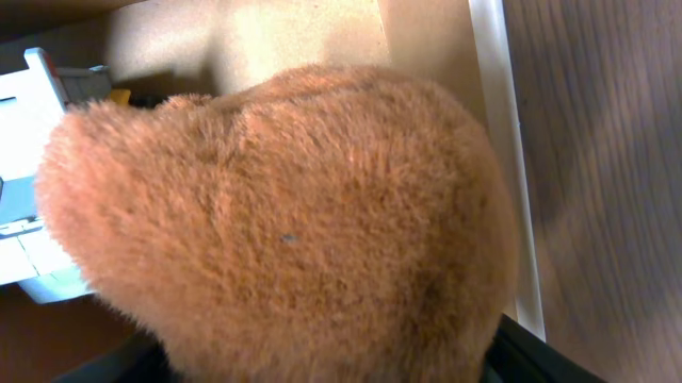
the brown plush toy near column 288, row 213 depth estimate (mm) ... 62
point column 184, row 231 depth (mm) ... 61
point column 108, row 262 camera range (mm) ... 63
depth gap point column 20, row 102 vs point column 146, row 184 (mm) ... 51
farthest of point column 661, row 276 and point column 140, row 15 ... point column 661, row 276
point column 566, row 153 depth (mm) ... 203
